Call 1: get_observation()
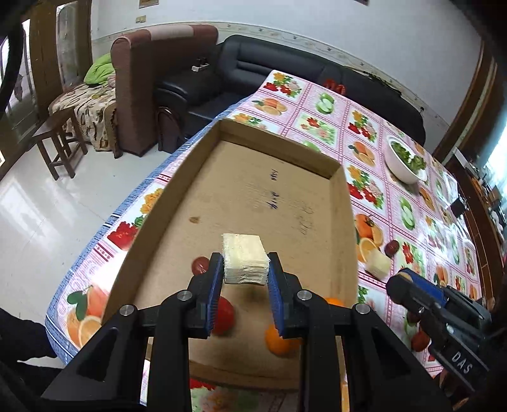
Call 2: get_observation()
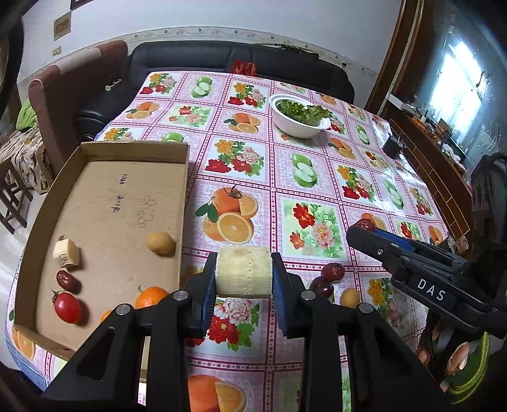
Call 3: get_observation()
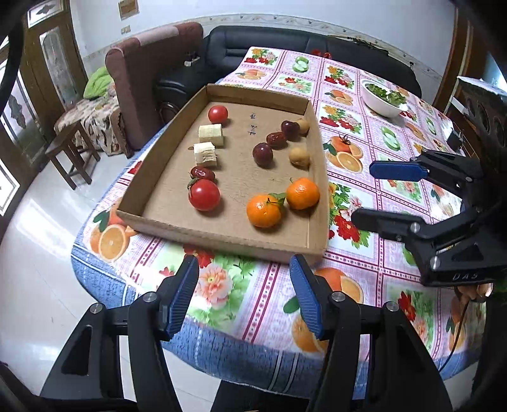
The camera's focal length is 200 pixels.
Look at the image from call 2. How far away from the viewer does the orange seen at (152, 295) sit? 0.146 meters
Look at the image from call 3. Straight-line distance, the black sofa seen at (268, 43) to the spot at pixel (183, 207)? 1.570 meters
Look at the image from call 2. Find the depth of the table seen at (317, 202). 0.300 meters
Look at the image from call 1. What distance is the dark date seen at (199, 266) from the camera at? 0.164 meters
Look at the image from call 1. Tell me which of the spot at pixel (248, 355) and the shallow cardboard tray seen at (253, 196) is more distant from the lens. the shallow cardboard tray seen at (253, 196)
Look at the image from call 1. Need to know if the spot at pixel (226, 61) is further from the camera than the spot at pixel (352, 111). yes
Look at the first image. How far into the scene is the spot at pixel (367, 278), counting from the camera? 0.211 meters
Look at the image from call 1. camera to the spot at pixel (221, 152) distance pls 0.283 meters
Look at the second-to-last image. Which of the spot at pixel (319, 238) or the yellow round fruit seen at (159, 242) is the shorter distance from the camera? the yellow round fruit seen at (159, 242)
